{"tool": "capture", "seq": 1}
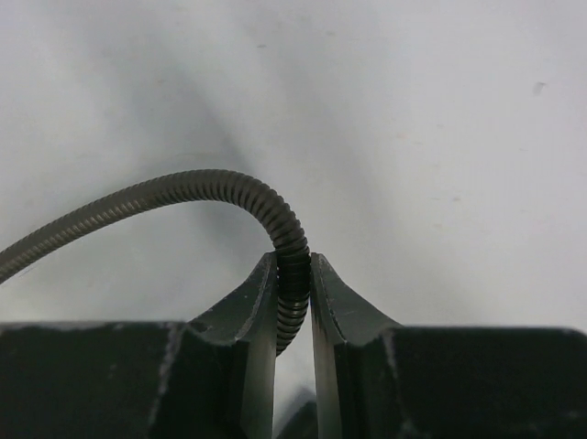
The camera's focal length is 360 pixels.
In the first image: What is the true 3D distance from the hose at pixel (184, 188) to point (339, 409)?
Around 5.3 inches.
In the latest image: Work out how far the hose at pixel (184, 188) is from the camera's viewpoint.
Around 6.7 inches.
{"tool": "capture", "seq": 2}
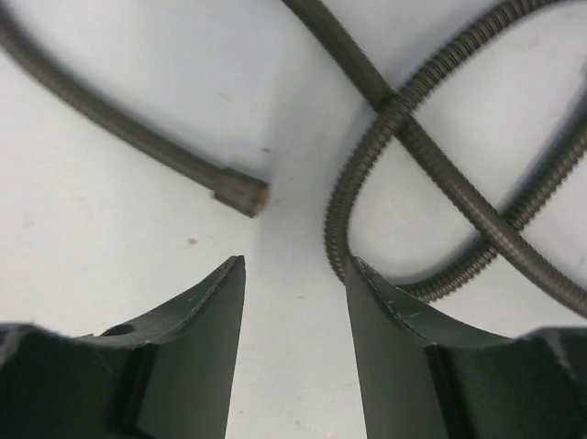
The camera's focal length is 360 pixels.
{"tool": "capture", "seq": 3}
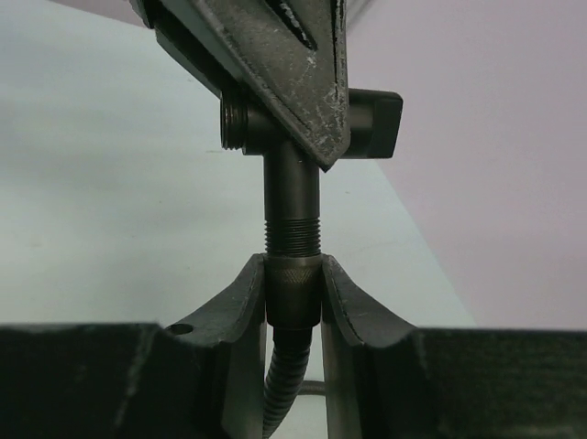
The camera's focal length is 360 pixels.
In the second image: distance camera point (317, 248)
Around 8.5 inches.
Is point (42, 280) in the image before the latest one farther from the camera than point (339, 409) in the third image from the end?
Yes.
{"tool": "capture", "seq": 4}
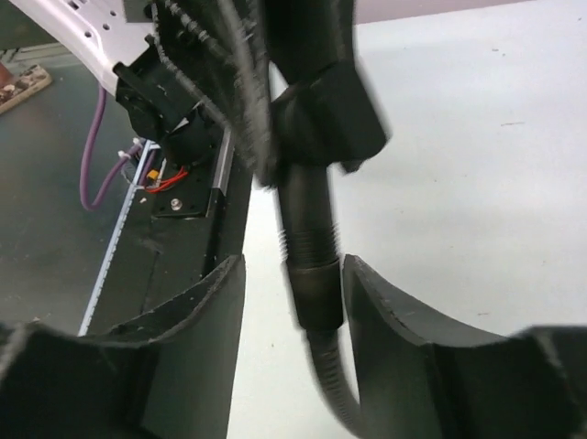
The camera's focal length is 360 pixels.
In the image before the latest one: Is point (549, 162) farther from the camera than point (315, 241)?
Yes.
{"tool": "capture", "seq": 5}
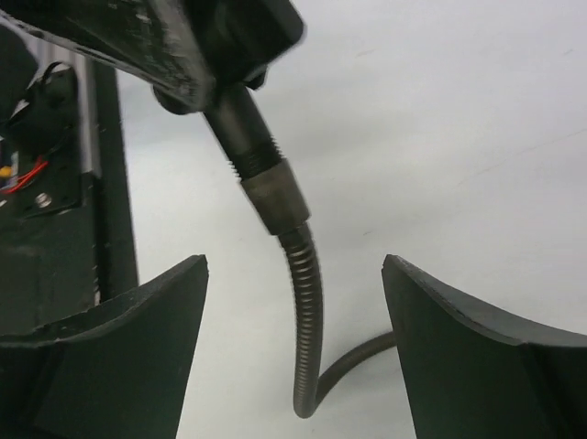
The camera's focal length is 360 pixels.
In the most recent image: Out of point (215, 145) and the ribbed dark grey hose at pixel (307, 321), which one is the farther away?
Point (215, 145).
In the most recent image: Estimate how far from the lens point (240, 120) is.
Around 5.3 inches.
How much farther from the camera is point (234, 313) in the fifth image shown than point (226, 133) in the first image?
5.5 inches.
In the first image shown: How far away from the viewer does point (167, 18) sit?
Around 7.9 inches.
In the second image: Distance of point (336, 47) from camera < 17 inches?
Yes.
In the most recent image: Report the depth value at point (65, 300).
Around 14.0 inches.
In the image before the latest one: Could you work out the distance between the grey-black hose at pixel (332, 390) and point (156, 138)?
Around 14.0 inches.
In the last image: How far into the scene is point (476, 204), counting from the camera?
Around 14.6 inches.
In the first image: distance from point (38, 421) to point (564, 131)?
Around 10.0 inches.
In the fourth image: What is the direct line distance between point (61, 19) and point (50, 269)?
Around 11.2 inches.
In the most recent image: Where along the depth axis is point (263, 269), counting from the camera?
Around 14.2 inches.
